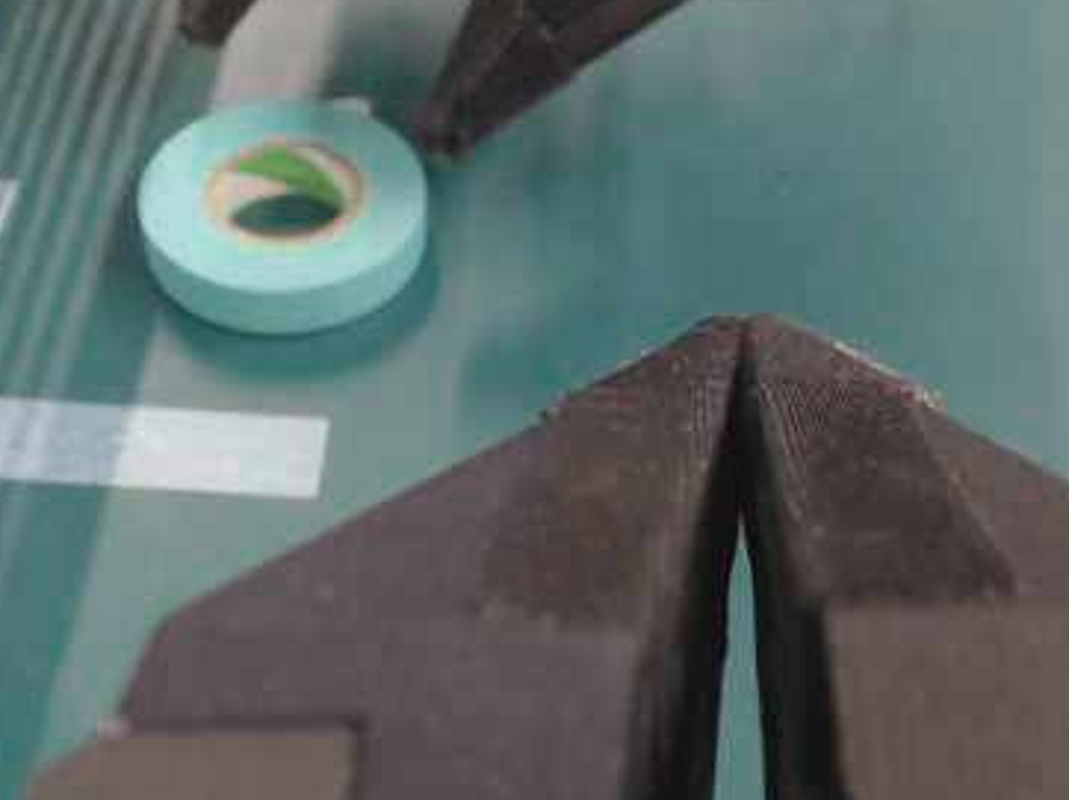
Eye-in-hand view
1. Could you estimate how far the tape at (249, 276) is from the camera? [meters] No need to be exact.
0.34
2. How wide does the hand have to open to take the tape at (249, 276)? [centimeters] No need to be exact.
5
